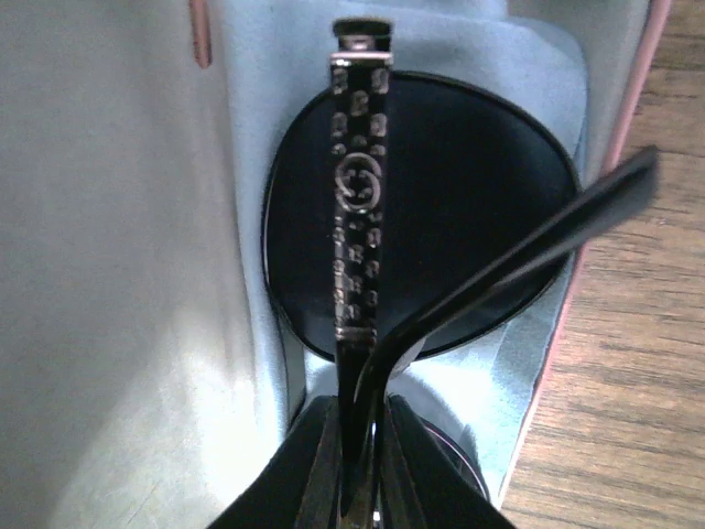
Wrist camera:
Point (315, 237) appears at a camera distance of 3 inches.
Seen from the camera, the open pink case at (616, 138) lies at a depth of 3 inches.
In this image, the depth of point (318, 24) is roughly 3 inches.
